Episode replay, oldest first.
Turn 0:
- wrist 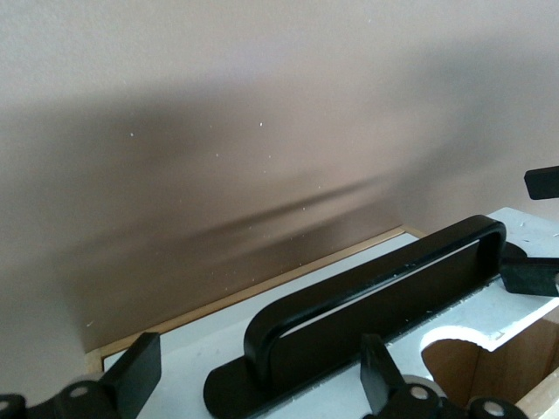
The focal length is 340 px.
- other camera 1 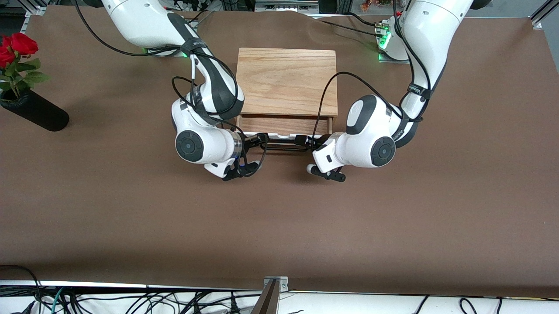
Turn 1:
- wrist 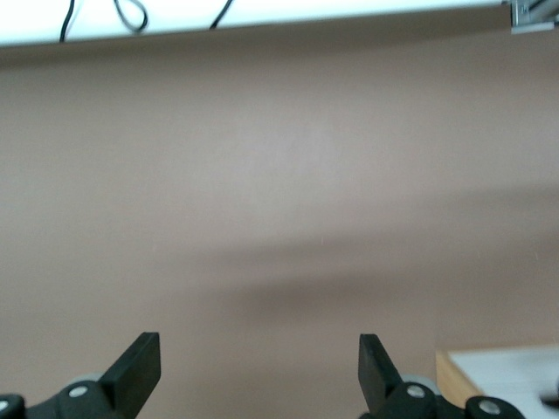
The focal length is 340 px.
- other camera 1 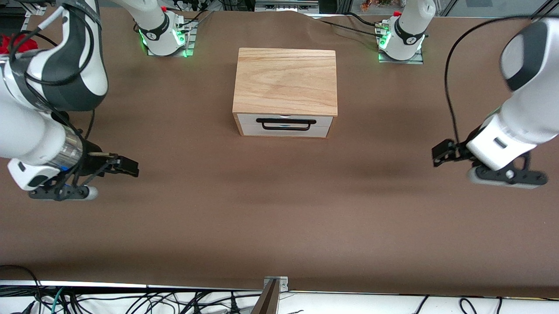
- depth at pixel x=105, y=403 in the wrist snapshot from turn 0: 94 mm.
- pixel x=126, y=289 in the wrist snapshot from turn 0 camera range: 266 mm.
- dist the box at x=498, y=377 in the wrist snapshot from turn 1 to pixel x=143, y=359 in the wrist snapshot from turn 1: 531 mm.
